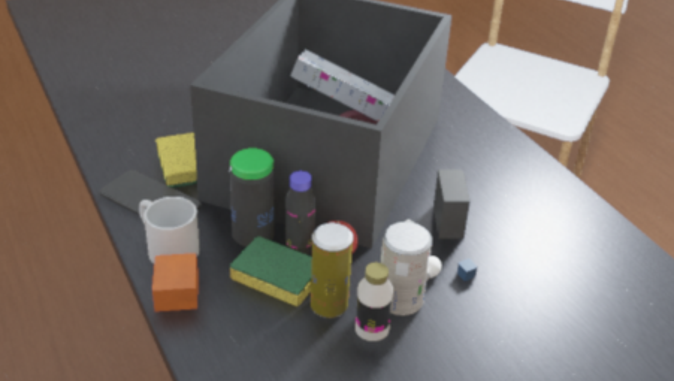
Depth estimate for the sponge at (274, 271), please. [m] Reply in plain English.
Estimated at 1.22 m.

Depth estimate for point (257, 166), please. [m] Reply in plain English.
Estimated at 1.22 m.

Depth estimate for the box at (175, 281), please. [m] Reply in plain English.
Estimated at 1.18 m.

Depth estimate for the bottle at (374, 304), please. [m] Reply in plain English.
Estimated at 1.12 m.

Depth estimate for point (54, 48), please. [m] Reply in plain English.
Estimated at 1.76 m.

